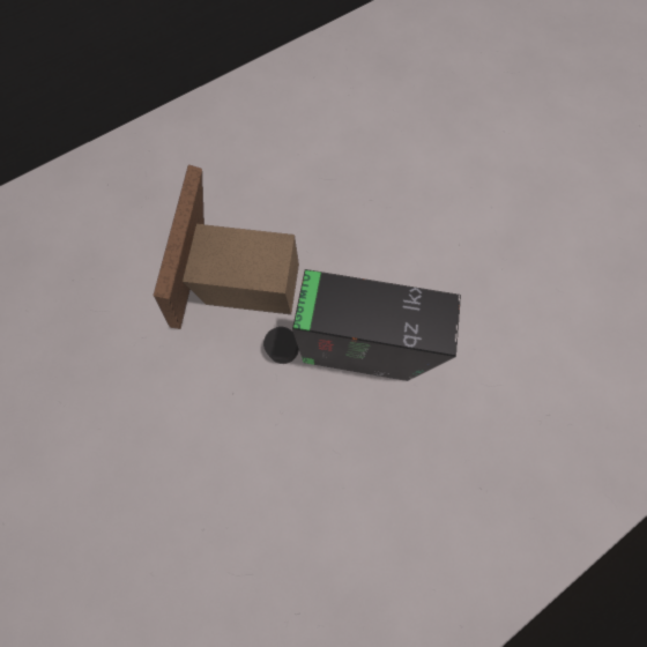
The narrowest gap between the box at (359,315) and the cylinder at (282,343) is 5 mm.
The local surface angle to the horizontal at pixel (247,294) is 89 degrees.
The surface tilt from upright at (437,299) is 90 degrees.
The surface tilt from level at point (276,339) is 0 degrees.
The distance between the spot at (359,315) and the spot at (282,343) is 98 mm.
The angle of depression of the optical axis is 74 degrees.
